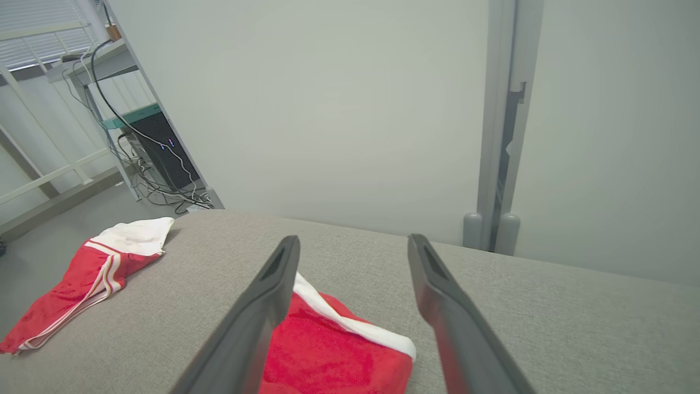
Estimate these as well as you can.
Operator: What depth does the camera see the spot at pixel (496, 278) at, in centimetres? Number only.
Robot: 31.4
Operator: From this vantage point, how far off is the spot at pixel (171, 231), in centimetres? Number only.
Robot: 53.3
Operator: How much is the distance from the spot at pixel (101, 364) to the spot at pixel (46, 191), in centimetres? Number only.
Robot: 226.7
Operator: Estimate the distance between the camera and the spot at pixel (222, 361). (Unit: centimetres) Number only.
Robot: 5.6
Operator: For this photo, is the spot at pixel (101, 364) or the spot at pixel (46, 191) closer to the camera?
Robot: spot at pixel (101, 364)
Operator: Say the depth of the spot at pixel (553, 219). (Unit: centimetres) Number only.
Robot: 52.3
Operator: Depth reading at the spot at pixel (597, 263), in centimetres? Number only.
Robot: 52.4
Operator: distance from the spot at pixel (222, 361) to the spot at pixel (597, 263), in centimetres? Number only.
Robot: 70.8
